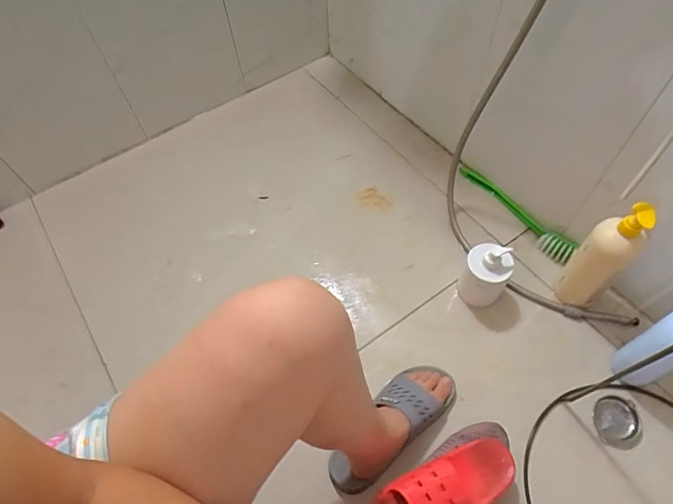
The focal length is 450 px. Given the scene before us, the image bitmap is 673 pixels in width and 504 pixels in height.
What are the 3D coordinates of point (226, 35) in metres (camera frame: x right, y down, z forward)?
(-0.240, -0.474, 0.980)

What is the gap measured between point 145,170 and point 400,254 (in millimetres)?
640

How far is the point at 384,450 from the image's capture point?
2.211ft

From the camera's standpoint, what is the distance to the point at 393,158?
119.1 centimetres

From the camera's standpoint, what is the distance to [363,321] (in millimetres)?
887

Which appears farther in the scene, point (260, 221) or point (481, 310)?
point (260, 221)

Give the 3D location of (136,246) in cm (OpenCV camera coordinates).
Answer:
(-44.8, -1.1, 100.4)

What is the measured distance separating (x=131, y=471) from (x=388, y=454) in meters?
0.46

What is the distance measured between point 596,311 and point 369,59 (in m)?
0.88

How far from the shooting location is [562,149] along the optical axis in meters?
0.86

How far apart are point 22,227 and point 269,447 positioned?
0.94 metres

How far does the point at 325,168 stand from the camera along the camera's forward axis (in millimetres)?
1110

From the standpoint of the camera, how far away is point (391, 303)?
2.989ft

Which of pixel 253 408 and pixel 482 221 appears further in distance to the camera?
pixel 482 221

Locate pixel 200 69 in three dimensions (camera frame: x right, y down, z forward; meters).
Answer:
(-0.336, -0.451, 1.109)

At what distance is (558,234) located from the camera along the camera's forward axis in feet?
3.07

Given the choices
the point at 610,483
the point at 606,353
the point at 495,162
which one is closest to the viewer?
the point at 610,483

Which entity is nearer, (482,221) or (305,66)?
(482,221)

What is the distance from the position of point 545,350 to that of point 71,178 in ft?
3.66

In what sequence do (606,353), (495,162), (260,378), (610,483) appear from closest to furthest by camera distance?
(260,378), (610,483), (606,353), (495,162)

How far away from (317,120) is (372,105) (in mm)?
162

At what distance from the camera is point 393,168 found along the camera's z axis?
1.15 meters

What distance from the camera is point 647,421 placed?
763mm
